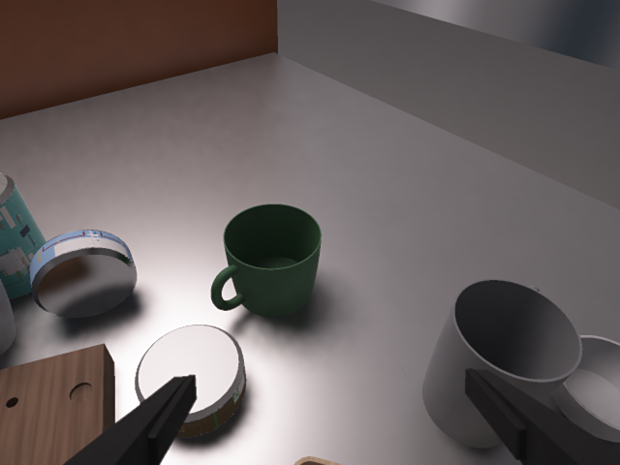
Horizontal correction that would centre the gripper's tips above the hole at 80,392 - 7.6 in
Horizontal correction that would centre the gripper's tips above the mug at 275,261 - 8.7 in
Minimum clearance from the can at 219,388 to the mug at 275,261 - 0.7 in
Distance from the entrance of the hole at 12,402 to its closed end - 0.3 in
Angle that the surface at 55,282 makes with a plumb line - 0°
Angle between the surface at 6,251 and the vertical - 0°
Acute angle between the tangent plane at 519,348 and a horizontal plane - 89°
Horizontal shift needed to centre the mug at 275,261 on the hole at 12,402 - 9.2 in
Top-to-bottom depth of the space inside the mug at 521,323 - 4.1 in
